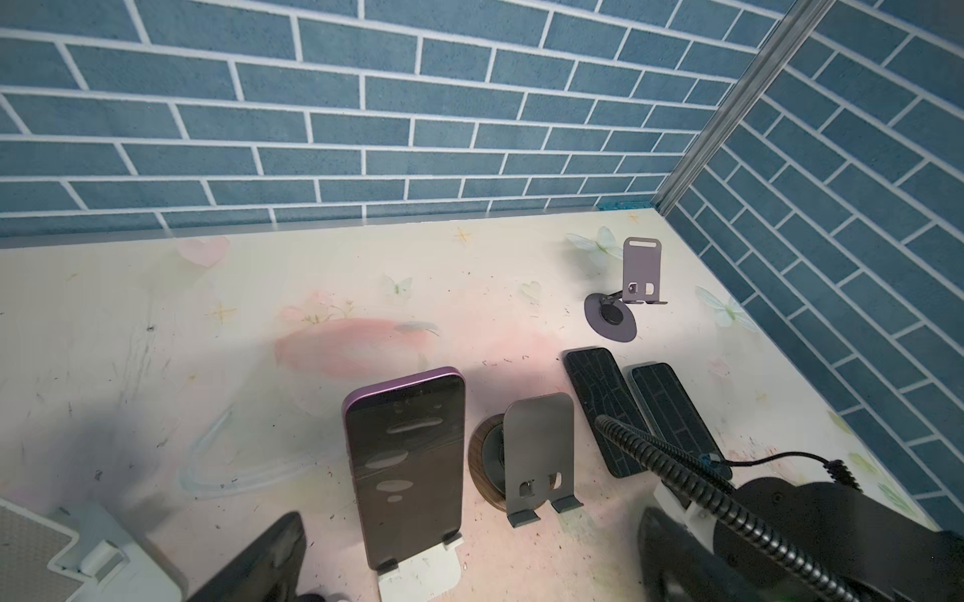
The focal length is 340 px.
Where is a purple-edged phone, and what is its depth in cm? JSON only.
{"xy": [407, 458], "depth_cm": 20.4}
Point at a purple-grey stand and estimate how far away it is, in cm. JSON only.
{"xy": [641, 271], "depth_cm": 43.9}
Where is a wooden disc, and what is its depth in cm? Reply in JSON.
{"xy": [480, 470], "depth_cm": 33.0}
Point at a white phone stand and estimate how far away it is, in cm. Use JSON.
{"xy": [422, 573], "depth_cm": 27.8}
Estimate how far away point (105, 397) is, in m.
0.299
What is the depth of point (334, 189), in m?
0.462
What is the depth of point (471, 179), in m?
0.524
